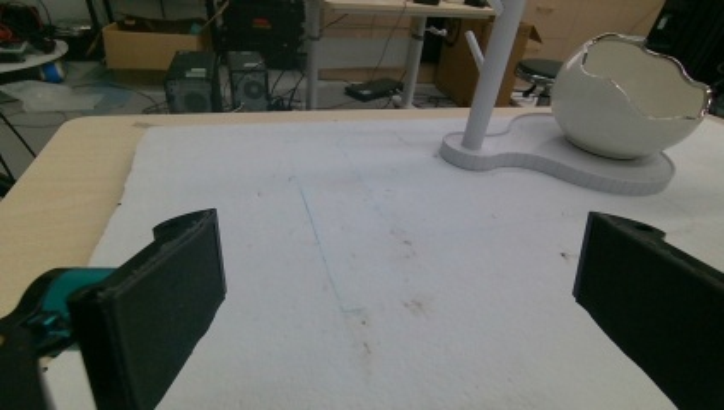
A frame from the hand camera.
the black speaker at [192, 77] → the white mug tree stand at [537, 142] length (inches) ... 51.7
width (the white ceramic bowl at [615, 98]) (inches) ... 4.9
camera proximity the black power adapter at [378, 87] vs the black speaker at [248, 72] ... black speaker
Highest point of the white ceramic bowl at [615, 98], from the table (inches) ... 4.3
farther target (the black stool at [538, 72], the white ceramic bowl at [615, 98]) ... black stool
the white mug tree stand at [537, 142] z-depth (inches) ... 15.5
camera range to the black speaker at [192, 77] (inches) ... 53.0
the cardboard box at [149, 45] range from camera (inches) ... 80.3
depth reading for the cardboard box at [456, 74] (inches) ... 95.8
